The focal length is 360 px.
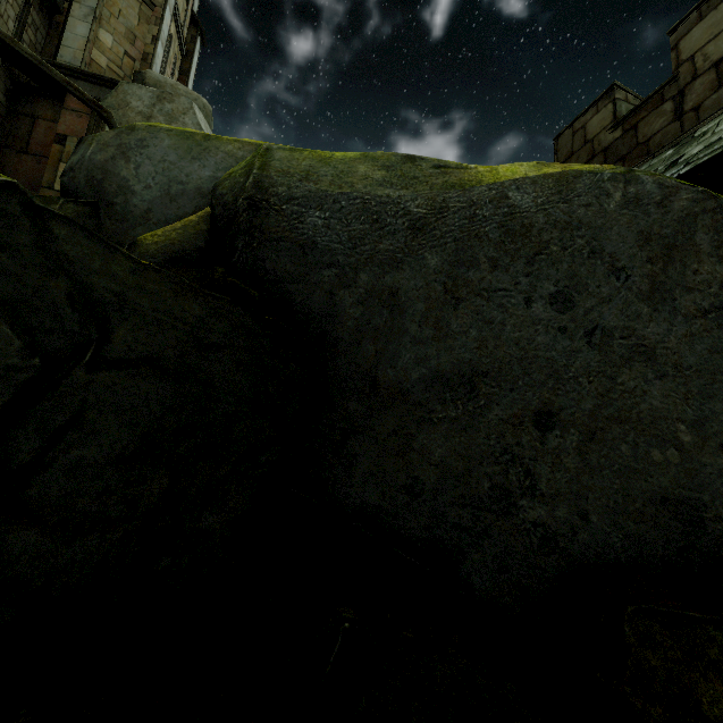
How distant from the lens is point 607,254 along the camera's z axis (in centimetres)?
304

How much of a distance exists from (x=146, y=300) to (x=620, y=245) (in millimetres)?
3516

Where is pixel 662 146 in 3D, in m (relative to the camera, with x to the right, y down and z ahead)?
(4.31, -3.08, 5.22)

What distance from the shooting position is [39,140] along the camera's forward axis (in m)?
10.7

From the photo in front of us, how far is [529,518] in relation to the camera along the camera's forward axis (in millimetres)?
2818

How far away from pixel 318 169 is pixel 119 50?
49.9 ft

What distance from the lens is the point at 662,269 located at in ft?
9.88

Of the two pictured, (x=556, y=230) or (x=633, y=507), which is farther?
(x=556, y=230)

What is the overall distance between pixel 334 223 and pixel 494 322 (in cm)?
165

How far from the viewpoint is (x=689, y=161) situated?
3884mm

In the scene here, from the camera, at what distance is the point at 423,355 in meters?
3.19

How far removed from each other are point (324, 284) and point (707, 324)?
3163mm

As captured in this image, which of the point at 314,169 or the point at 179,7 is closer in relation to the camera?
the point at 314,169

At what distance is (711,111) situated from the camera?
4708mm

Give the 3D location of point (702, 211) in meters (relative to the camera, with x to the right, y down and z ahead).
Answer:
(2.85, -1.25, 3.04)

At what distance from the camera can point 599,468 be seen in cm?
284

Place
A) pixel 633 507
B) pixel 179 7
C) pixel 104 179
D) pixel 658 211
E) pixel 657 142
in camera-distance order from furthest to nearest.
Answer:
pixel 179 7 > pixel 657 142 > pixel 104 179 > pixel 658 211 > pixel 633 507

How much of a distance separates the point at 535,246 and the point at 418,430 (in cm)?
188

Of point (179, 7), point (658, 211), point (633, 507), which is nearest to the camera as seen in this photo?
point (633, 507)

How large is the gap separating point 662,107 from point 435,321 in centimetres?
550

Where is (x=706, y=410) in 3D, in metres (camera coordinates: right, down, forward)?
(2.69, 0.38, 2.84)

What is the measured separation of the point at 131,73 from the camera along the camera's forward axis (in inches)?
510

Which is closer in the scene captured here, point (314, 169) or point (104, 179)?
point (314, 169)
